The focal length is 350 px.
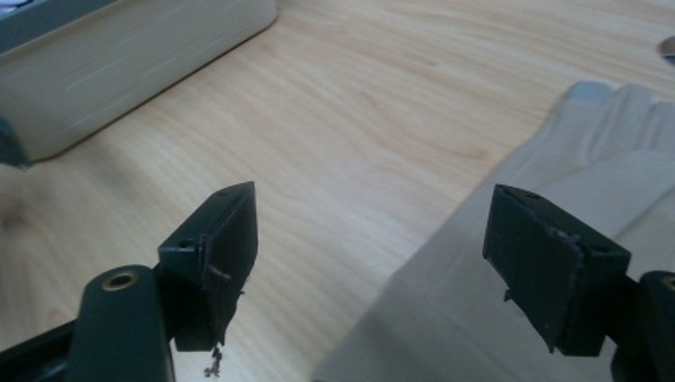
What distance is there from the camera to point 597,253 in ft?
0.212

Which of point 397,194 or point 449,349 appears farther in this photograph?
point 397,194

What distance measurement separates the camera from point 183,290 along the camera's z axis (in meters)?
0.068

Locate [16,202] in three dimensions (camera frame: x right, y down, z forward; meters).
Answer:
(-0.213, 0.008, 0.229)

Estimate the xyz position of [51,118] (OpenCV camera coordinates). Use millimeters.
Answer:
(-194, -49, 233)

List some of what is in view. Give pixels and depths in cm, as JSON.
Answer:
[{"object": "glove", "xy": [448, 290], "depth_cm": 16.1}]

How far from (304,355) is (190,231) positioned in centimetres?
10.4

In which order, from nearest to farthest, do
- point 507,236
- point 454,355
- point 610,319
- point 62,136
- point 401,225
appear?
1. point 610,319
2. point 507,236
3. point 454,355
4. point 401,225
5. point 62,136

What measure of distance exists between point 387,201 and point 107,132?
219 millimetres

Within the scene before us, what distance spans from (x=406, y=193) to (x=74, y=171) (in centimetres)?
22.8

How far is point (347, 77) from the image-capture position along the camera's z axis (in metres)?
0.266

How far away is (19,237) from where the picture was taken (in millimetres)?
211

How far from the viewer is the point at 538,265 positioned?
78 millimetres

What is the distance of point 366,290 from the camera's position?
16.6cm

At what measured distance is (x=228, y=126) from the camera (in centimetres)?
24.8

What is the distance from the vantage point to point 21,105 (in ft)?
0.712

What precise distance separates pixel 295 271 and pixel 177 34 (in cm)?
20.9

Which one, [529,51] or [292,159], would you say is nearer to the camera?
[292,159]
